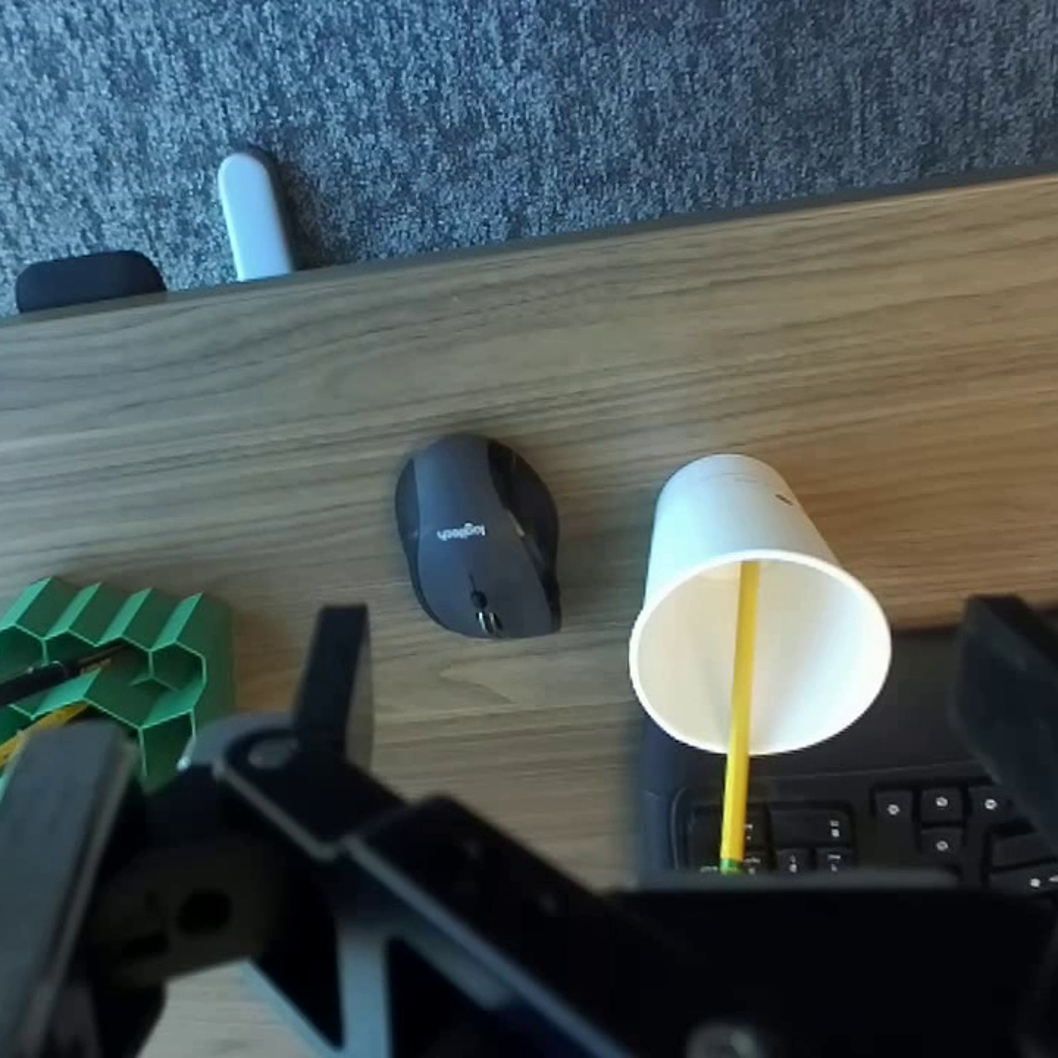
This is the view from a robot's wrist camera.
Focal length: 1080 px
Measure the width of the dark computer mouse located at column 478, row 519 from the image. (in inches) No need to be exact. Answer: approximately 3 in
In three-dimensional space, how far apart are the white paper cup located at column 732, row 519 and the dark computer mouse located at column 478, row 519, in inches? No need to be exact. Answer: approximately 4 in
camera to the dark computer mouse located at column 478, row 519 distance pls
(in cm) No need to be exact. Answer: approximately 45 cm
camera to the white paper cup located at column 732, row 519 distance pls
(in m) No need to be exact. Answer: approximately 0.40 m
